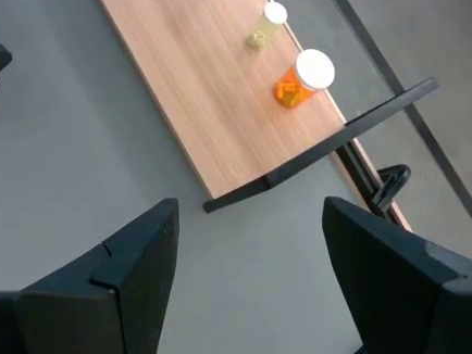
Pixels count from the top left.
### Is the orange bottle at [307, 78] closer to the image's right edge than to its left edge?
1) yes
2) no
1

### If someone accidentally deleted half the image and the orange bottle at [307, 78] vanished, which half went, right or left?
1) left
2) right
2

### In a Cartesian frame with y pointing up over the image, would subtracting the y of the orange bottle at [307, 78] from the y of the smaller pale bottle at [273, 19] give a positive or negative number?
1) positive
2) negative
1

